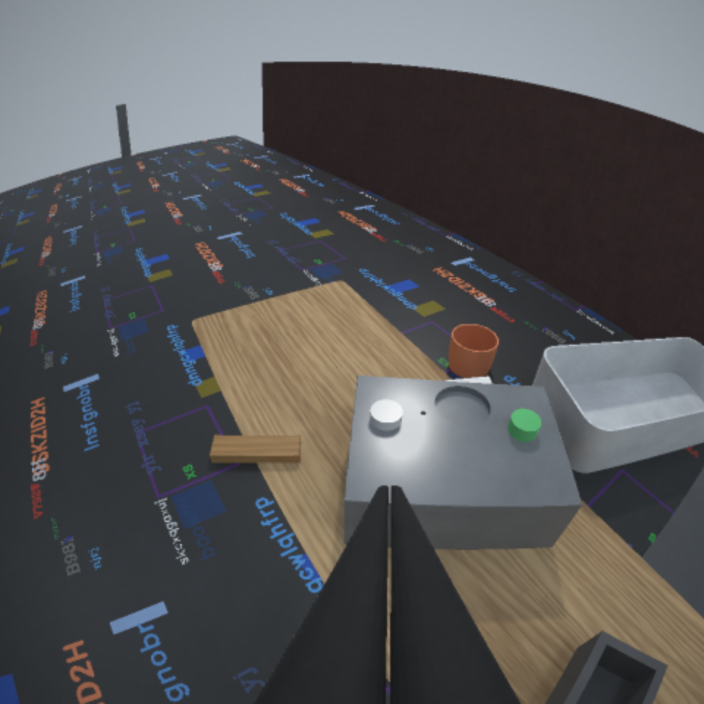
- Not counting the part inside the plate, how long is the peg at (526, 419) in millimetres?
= 12
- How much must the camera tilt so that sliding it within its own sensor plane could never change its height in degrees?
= 52
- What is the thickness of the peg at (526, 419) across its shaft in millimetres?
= 24
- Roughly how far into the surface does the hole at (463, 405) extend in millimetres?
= 6
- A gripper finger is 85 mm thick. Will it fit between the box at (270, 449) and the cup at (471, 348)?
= yes
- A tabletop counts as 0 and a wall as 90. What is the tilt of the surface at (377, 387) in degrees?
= 0
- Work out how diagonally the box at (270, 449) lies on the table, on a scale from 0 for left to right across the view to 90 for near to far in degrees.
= 3
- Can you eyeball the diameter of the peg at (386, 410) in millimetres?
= 24
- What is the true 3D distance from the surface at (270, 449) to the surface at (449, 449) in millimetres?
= 152
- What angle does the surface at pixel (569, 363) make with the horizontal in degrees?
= 90
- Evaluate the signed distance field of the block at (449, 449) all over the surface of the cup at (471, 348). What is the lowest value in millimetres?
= 75
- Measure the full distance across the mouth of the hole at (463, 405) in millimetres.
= 45
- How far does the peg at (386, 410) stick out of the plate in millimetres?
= 8
